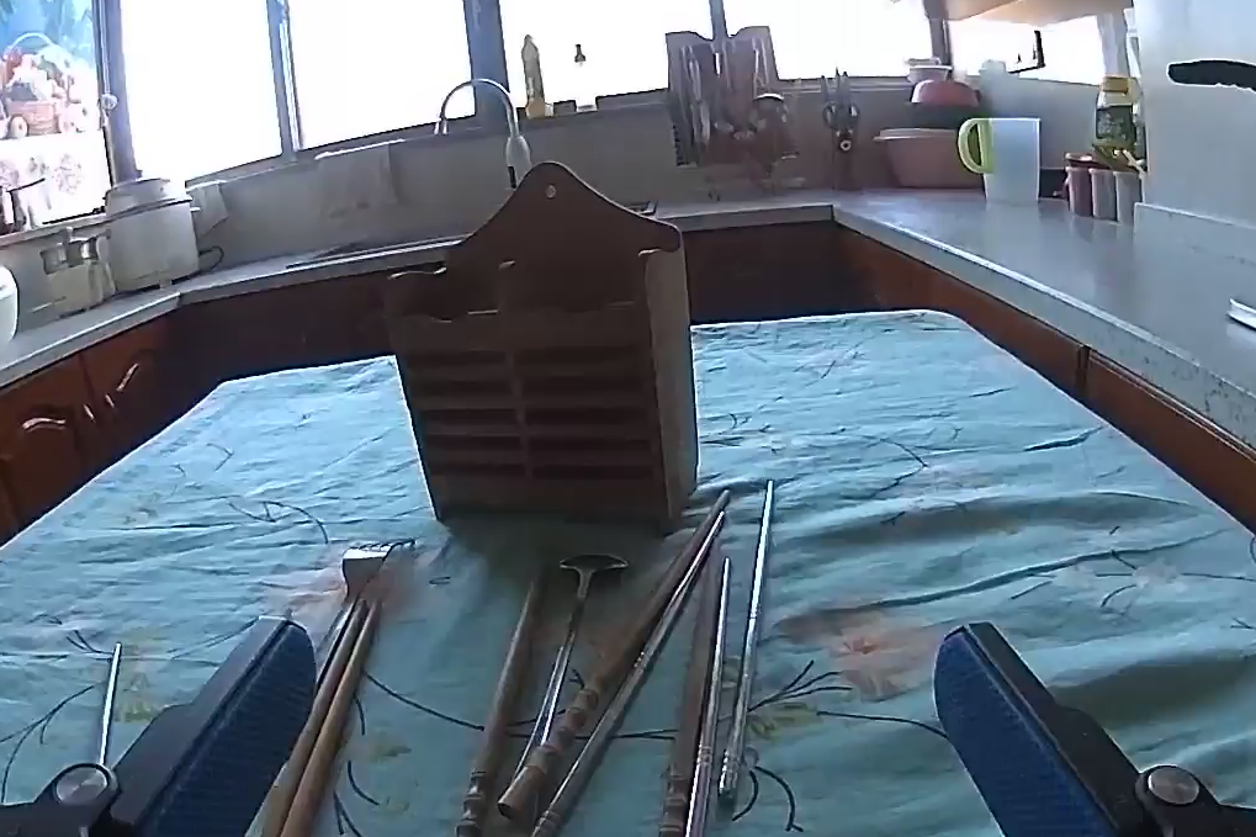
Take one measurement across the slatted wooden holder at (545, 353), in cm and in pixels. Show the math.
Actual size ≈ 18.9 cm
Edge pixels: (527, 173), (551, 513)
Size in pixels = √((551 − 527)² + (513 − 173)²) = 341 px
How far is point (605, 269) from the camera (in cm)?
40.4
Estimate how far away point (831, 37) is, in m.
1.927
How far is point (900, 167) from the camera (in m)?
1.659
